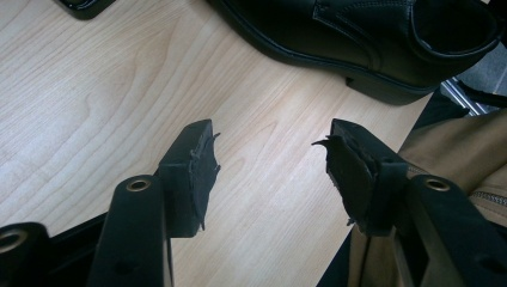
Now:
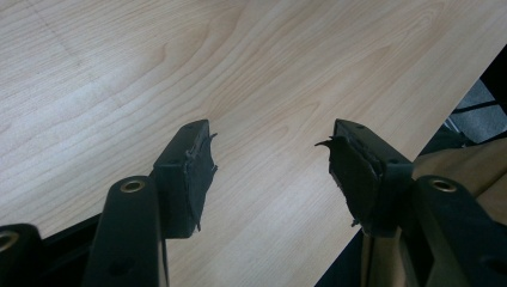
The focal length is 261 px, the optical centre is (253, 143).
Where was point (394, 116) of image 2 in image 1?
[364, 117]
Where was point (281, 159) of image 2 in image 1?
[241, 196]
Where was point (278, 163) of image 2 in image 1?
[237, 201]
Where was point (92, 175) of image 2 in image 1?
hidden
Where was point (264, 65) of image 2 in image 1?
[207, 92]
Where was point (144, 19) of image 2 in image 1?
[57, 71]
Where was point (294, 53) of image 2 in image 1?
[241, 70]
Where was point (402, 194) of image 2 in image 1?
on the gripper
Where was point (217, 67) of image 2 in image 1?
[152, 109]
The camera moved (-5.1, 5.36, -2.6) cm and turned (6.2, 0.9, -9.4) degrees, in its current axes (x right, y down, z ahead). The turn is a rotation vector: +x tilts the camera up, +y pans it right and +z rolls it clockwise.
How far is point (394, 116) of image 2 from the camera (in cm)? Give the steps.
In image 1: (364, 117)
Lens distortion: small
Corrected for the turn = (364, 117) rotated by (-6.2, -0.9, 9.4) degrees = (360, 163)
Disparity in y = 163 − 116 = 47 px
Pixels from centre = 163 − 143 = 20 px
Depth = (focal length × move down − pixels from centre × move ahead) ÷ disparity = (261 × 5.36 − 20 × (-2.6)) ÷ 47 = (1398.96 − (-52)) ÷ 47 = 1450.96 ÷ 47 = 30.9 cm
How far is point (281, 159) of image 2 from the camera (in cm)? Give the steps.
In image 1: (241, 196)
Lens distortion: small
Corrected for the turn = (241, 196) rotated by (-6.2, -0.9, 9.4) degrees = (225, 223)
Disparity in y = 223 − 159 = 64 px
Pixels from centre = 223 − 143 = 80 px
Depth = (focal length × move down − pixels from centre × move ahead) ÷ disparity = (261 × 5.36 − 80 × (-2.6)) ÷ 64 = (1398.96 − (-208)) ÷ 64 = 1606.96 ÷ 64 = 25.1 cm
